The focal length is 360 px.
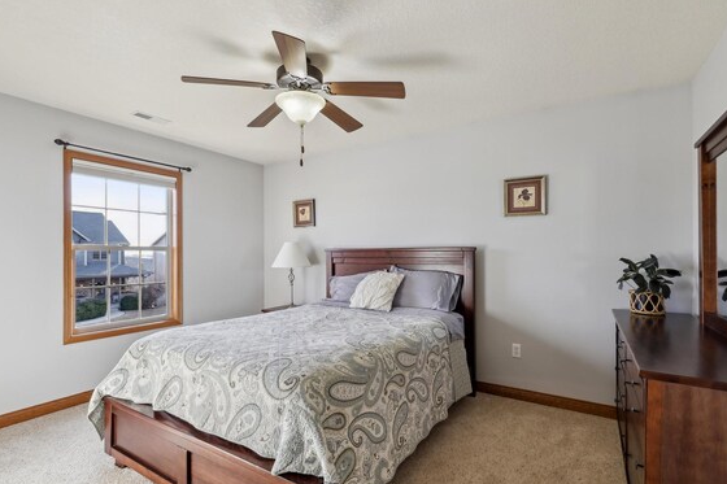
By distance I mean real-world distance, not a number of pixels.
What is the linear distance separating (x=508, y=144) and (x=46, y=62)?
336 cm

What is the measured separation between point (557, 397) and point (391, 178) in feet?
8.19

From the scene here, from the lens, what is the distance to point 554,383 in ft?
9.60

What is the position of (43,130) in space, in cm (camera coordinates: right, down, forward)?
(-257, -89, 298)

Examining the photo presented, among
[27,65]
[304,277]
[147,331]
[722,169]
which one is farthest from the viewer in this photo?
[304,277]

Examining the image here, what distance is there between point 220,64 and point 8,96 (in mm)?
1840

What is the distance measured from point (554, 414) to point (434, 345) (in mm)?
1208

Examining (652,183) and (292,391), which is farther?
(652,183)

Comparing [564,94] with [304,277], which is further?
[304,277]

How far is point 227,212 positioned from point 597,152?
3840mm

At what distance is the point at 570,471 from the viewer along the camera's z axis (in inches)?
79.8

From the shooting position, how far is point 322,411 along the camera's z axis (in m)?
1.48

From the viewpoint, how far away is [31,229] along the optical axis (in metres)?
2.89

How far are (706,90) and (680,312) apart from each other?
4.77 feet

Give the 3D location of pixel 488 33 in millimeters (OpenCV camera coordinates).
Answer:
(679, -1127, 2004)

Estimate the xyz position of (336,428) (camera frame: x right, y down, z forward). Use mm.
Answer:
(-111, 786, 1502)

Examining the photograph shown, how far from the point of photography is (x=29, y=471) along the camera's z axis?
211 centimetres

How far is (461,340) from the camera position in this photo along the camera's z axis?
2.95m

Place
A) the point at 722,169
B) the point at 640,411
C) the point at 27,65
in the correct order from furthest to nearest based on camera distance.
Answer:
the point at 27,65 → the point at 722,169 → the point at 640,411

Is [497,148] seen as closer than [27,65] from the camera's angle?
No

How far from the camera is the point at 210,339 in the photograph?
2.10 meters

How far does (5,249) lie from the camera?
9.05 ft

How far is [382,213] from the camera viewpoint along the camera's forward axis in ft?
12.7
